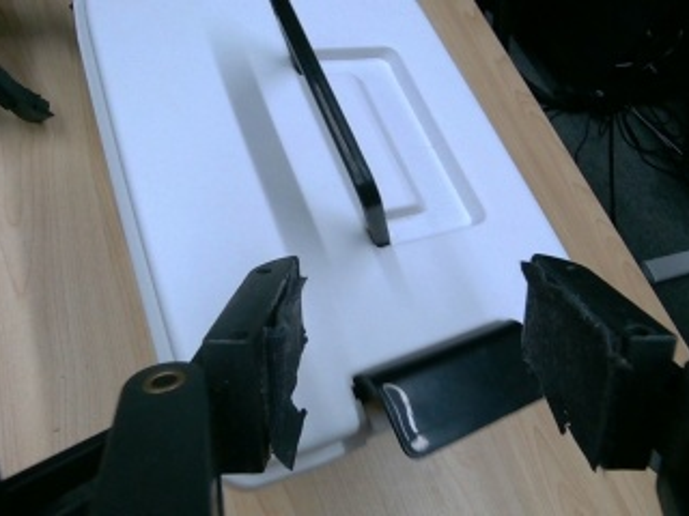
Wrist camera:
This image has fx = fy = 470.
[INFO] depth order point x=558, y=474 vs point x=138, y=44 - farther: Point x=558, y=474.
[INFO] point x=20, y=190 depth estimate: 12 inches.
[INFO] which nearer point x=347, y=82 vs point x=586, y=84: Point x=347, y=82.
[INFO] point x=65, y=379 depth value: 11 inches.
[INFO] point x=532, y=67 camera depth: 63 inches.
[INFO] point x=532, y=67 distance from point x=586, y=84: 8 inches.
